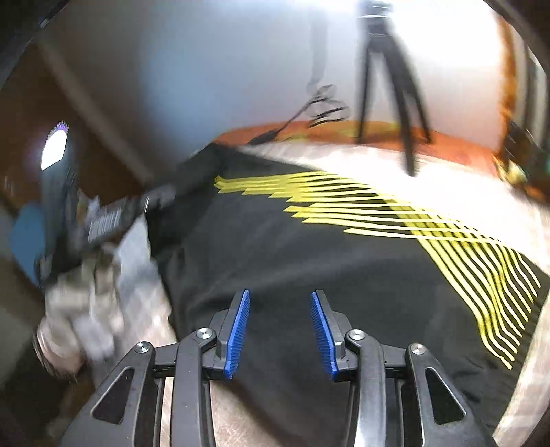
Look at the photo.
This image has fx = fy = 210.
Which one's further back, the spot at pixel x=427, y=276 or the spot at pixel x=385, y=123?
spot at pixel x=385, y=123
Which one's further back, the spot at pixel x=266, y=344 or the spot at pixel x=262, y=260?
spot at pixel x=262, y=260
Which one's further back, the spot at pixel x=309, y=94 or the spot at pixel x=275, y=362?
spot at pixel x=309, y=94
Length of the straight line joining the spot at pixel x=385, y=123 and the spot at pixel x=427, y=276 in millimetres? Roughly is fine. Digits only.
256
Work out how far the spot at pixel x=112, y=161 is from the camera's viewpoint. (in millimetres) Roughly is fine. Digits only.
1132
